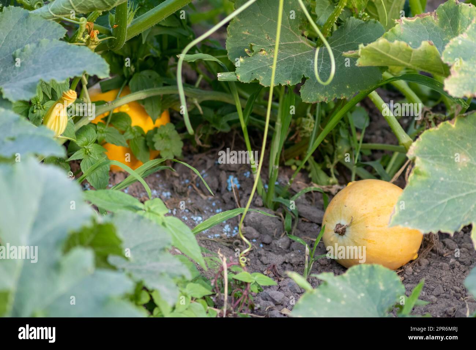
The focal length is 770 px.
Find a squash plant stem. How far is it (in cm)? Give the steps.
Pixel: (391, 121)
Edges: (371, 92), (409, 147)
Apparent size = √((409 − 371)² + (147 − 92)²) = 67 px
Physical size ≈ 13.4 cm
Distance from the camera = focal length × physical size / apparent size = 770 × 13.4 / 67 = 154.0 cm
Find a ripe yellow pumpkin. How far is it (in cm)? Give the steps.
Pixel: (368, 226)
Edges: (333, 197), (409, 260)
Apparent size = √((409 − 333)² + (260 − 197)²) = 99 px
Physical size ≈ 19.0 cm
Distance from the camera = focal length × physical size / apparent size = 770 × 19.0 / 99 = 147.8 cm
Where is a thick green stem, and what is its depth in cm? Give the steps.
Pixel: (160, 92)
Edges: (75, 123), (258, 106)
Apparent size = √((258 − 75)² + (123 − 106)²) = 184 px
Physical size ≈ 40.4 cm
Distance from the camera = focal length × physical size / apparent size = 770 × 40.4 / 184 = 169.1 cm
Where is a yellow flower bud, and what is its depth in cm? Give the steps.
Pixel: (59, 112)
Edges: (51, 129), (70, 90)
Apparent size = √((70 − 51)² + (129 − 90)²) = 43 px
Physical size ≈ 8.1 cm
Distance from the camera = focal length × physical size / apparent size = 770 × 8.1 / 43 = 145.0 cm
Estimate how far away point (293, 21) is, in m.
1.573
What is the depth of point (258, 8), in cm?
157.3
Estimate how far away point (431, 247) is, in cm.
156.3
